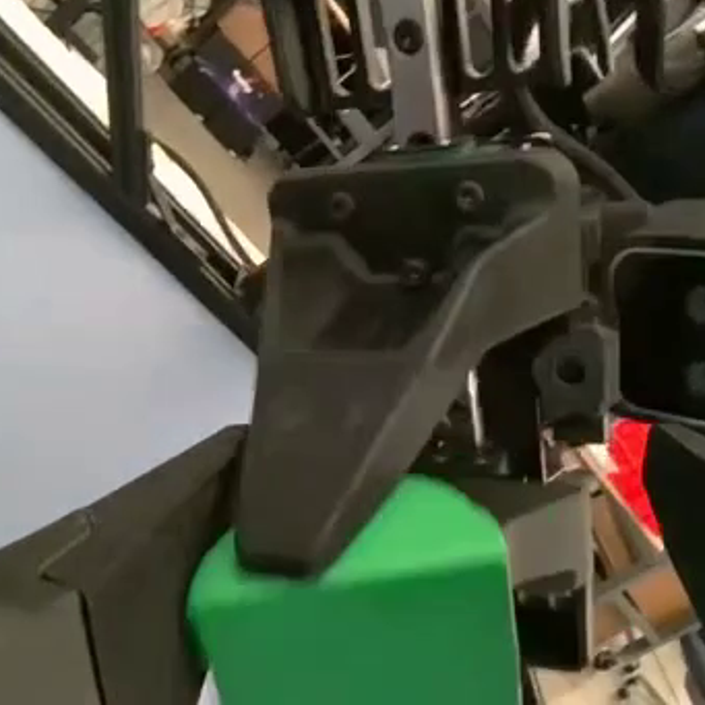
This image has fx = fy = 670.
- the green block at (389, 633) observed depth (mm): 80
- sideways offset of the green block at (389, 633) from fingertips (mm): 10 left
